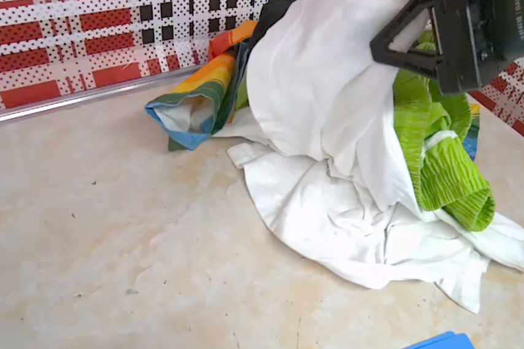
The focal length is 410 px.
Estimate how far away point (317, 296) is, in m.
0.45
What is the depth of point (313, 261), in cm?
47.2
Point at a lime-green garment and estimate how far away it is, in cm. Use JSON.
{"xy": [451, 184], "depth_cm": 44.2}
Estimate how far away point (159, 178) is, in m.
0.50
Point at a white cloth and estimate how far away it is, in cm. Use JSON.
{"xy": [328, 182], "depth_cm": 48.8}
